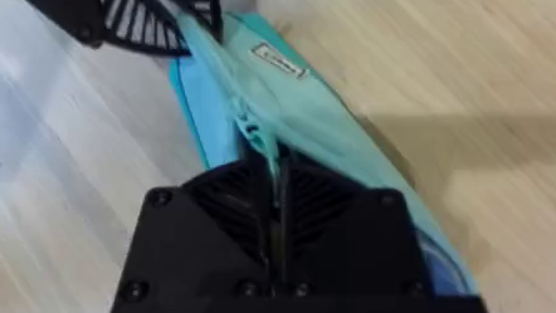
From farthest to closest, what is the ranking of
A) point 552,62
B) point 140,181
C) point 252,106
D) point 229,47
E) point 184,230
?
point 140,181, point 552,62, point 229,47, point 252,106, point 184,230

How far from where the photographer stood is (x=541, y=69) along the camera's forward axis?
0.283m

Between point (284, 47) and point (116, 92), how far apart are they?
13.7 cm

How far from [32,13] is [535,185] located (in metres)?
0.370

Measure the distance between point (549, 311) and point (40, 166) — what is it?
14.00 inches

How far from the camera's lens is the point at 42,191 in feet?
1.119

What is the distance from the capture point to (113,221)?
333 mm

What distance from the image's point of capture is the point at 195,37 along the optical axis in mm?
241

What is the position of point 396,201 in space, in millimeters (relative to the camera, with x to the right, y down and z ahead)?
(37, 14, 145)

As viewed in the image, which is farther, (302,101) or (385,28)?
(385,28)

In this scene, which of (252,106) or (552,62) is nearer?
(252,106)

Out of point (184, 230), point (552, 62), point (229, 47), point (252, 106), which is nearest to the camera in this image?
point (184, 230)

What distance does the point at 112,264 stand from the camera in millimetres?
334

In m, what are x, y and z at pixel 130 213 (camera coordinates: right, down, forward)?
(-0.106, 0.040, 0.330)

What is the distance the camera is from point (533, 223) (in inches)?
11.31

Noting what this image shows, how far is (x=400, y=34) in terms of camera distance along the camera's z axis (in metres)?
0.296

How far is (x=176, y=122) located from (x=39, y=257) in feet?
0.477

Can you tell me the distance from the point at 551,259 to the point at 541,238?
0.046ft

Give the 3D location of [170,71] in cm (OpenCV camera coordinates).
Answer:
(-7.3, -5.8, 30.9)

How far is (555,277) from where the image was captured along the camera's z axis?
287 mm

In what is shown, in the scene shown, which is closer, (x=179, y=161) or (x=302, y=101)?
(x=302, y=101)

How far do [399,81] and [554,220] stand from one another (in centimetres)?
12.6

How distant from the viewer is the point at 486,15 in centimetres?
28.8
